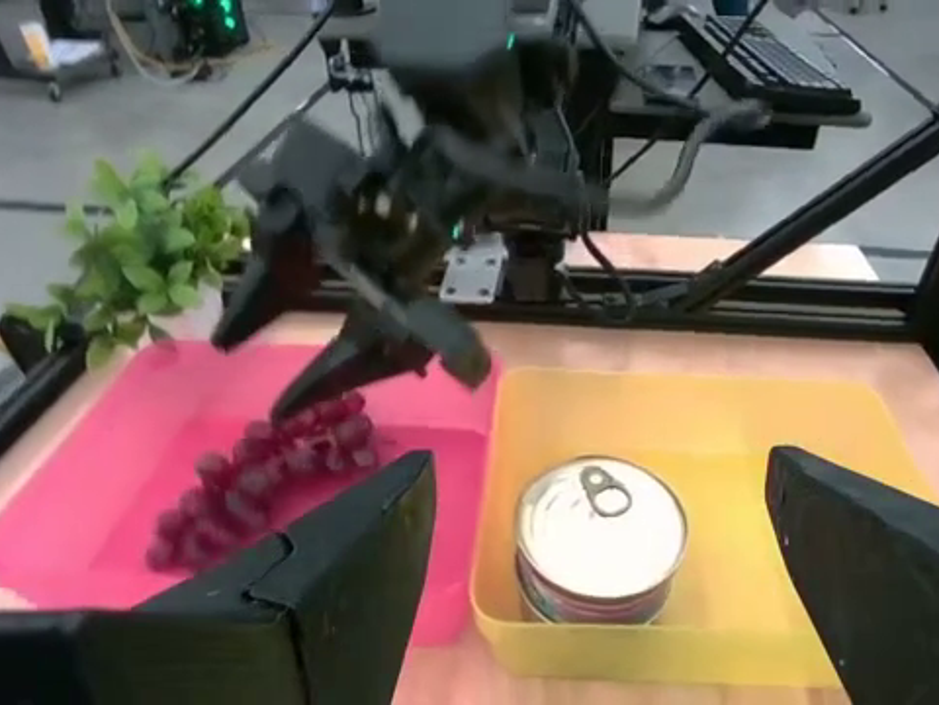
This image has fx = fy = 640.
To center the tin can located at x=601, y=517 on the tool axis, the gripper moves 1.9 cm right and 13.1 cm down.
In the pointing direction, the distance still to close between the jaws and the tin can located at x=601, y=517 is 18.0 cm.
